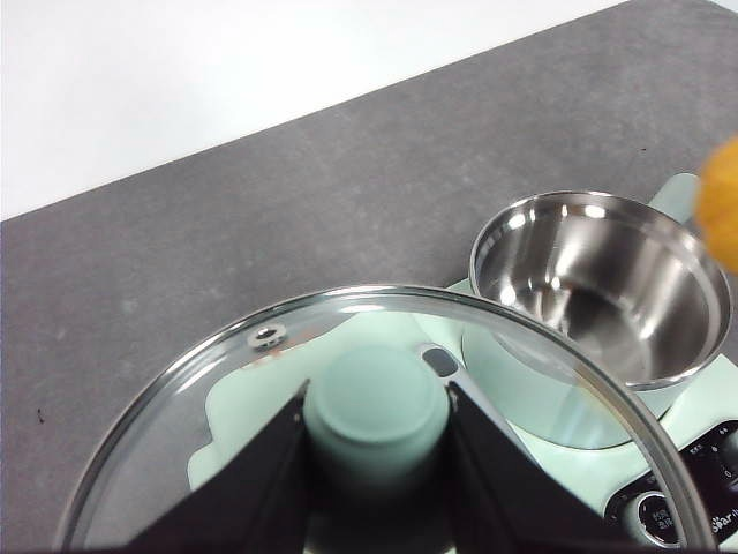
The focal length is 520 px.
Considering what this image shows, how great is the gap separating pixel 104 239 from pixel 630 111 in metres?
0.649

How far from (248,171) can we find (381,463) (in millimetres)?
577

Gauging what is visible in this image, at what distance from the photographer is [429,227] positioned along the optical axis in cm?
55.9

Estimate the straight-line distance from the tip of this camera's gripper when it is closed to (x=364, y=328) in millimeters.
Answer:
49

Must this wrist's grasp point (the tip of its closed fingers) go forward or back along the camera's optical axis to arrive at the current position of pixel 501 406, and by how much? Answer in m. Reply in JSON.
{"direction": "forward", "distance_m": 0.189}

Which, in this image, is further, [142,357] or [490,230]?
[142,357]

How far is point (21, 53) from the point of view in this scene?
19.24 inches

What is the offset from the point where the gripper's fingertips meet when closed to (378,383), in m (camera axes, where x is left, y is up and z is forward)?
(0.000, 0.005, -0.025)

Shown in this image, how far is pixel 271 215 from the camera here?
22.89 inches

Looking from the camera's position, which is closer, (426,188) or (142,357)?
(142,357)

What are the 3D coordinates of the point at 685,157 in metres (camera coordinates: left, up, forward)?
(-0.357, 0.139, 0.611)

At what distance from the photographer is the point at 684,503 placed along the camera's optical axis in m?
0.132

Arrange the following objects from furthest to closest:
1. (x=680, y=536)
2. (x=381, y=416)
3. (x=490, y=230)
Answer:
(x=490, y=230), (x=680, y=536), (x=381, y=416)

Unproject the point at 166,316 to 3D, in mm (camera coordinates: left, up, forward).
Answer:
(201, -37, 499)

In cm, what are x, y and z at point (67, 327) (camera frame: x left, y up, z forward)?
(29.3, -4.7, 49.7)

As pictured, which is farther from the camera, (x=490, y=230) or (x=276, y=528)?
(x=490, y=230)

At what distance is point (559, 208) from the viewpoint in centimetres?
37.1

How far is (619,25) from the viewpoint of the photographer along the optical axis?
0.808 m

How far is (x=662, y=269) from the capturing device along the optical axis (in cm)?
37.0

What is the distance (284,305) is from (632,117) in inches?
25.07

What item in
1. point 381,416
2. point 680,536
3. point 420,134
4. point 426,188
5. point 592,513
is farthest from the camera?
point 420,134

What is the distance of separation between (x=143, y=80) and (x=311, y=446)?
1.881 feet

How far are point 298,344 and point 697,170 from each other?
59.3 centimetres

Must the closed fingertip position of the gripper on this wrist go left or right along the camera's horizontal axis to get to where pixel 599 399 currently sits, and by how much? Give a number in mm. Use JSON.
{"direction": "right", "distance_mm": 66}

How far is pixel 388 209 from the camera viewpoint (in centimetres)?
57.9

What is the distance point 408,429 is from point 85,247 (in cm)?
56.4

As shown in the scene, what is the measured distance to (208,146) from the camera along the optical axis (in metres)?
0.659
